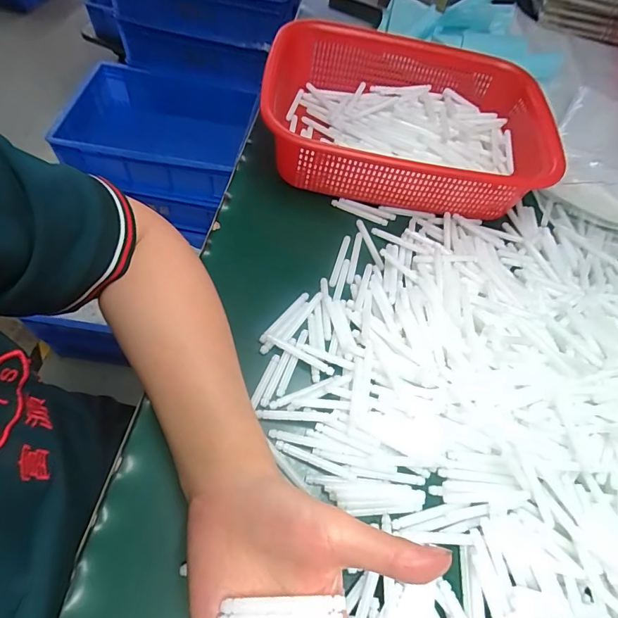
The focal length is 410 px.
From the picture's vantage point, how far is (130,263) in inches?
11.02

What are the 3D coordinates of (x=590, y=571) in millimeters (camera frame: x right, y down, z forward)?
(175, 163, 258)

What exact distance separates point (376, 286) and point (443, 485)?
0.531ft

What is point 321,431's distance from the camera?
292mm

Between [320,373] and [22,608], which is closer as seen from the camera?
[22,608]

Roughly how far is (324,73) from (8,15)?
177.4 centimetres

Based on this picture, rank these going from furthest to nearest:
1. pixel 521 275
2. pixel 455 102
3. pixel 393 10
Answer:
pixel 393 10 → pixel 455 102 → pixel 521 275

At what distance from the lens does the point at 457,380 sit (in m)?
0.307

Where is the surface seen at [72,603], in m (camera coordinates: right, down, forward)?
(-0.133, 0.166, 0.234)

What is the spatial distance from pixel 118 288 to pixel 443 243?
281 millimetres

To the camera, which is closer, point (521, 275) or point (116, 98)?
point (521, 275)

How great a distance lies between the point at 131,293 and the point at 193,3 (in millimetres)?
841

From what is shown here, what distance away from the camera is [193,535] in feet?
0.696

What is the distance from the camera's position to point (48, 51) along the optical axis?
5.149ft

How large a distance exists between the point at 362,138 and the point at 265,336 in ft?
0.789

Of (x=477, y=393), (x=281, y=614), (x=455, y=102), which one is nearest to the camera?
(x=281, y=614)

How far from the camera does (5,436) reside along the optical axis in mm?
197

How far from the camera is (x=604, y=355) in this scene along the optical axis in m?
0.330

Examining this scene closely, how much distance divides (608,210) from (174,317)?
0.431 meters

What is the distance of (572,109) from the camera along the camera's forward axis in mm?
493

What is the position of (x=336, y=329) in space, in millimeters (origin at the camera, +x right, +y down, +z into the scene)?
(22, 16, 332)

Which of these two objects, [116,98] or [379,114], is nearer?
[379,114]

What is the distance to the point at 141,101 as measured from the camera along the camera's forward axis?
3.290ft
